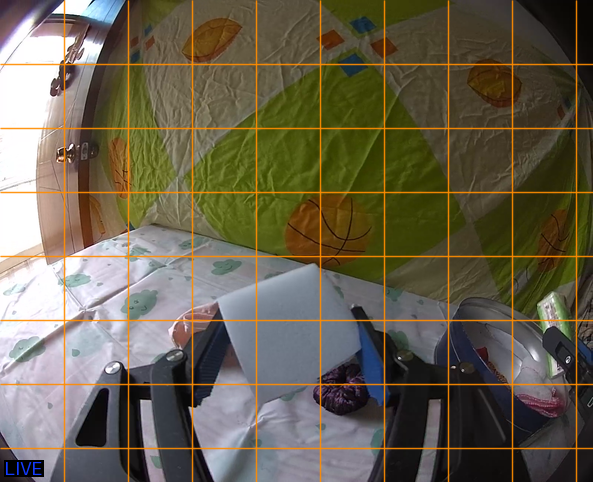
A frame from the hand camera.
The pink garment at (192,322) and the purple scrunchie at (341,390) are six inches apart.
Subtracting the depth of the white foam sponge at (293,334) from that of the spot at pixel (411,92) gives six inches.
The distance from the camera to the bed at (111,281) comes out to eleven inches.
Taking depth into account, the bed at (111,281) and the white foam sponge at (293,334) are thirteen inches apart.
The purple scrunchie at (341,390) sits seven inches from the camera.
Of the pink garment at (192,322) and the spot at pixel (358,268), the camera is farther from the spot at pixel (358,268).
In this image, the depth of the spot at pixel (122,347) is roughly seven inches.
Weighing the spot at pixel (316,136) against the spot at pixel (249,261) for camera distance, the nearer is the spot at pixel (316,136).
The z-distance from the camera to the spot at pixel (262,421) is six inches.
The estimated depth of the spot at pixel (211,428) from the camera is five inches.
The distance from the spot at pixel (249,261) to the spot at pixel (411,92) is seventeen inches.
